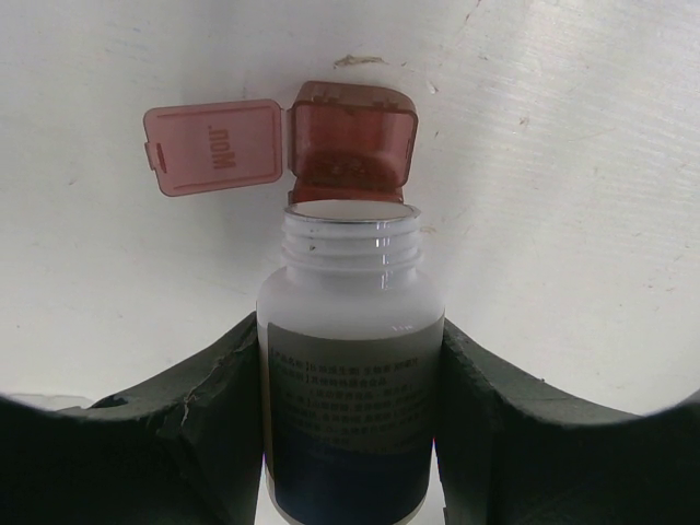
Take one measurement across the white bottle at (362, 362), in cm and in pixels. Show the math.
Real size ≈ 4.5 cm
Edge pixels: (261, 362), (438, 362)
Size in pixels = 438 - 261 = 177 px
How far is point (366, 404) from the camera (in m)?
0.10
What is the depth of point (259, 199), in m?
0.17
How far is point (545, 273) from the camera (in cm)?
19.3
